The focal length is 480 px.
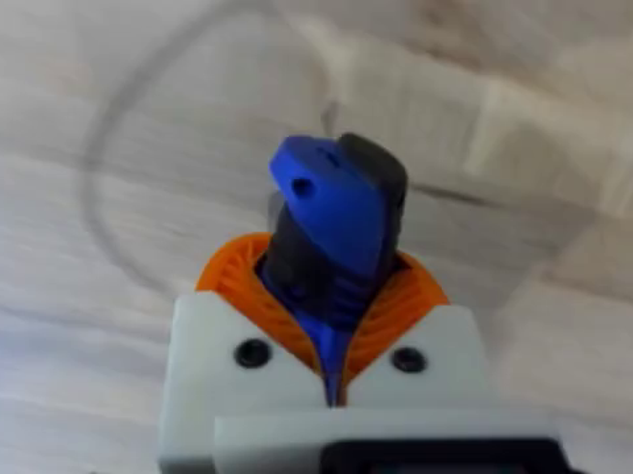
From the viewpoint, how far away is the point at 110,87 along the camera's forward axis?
218 millimetres

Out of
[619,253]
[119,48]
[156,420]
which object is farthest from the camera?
[156,420]

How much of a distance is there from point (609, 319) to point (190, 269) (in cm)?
24.1

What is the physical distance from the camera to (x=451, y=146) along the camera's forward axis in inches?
9.24

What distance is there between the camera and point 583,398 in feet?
0.986

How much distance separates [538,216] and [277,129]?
143mm

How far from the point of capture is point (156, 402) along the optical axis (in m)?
0.290

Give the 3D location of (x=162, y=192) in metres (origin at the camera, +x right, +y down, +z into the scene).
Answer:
(-0.076, -0.022, 0.240)

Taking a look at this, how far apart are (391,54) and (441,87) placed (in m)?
0.028

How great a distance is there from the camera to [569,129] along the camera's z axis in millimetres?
233

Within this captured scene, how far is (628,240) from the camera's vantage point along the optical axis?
10.18 inches

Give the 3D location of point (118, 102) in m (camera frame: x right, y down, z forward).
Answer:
(-0.090, -0.062, 0.220)

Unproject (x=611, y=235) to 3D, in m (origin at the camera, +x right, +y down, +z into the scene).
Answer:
(0.159, -0.001, 0.257)

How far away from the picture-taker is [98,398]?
287 millimetres

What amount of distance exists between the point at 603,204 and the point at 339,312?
0.553 feet

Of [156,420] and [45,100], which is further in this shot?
[156,420]

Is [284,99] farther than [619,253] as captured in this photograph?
No

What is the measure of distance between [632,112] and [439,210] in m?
0.103

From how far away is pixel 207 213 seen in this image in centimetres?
24.5

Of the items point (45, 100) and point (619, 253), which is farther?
point (619, 253)

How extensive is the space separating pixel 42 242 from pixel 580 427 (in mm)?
338

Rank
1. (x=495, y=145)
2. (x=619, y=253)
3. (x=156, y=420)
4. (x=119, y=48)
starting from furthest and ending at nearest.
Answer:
1. (x=156, y=420)
2. (x=619, y=253)
3. (x=495, y=145)
4. (x=119, y=48)

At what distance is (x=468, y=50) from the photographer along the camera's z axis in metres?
0.216
